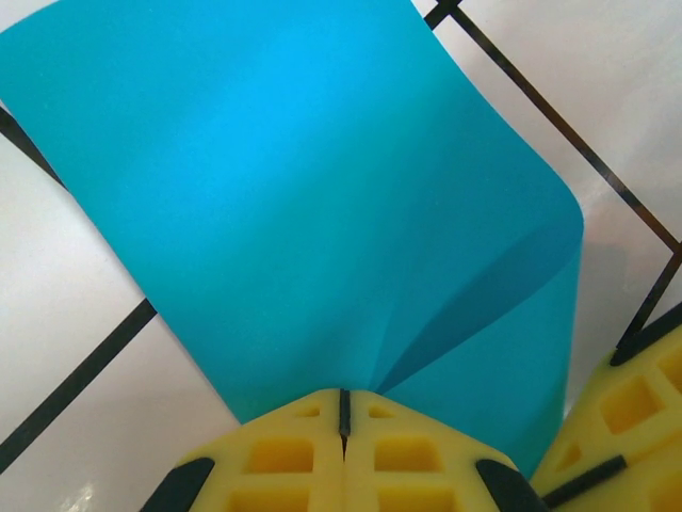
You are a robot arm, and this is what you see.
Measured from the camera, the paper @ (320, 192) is 10.0 cm away.
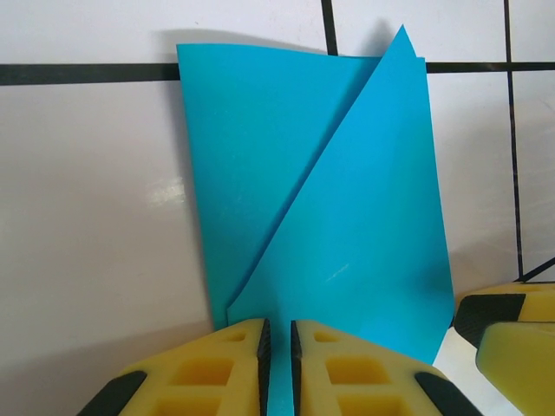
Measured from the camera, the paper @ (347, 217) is 10.8 cm away.
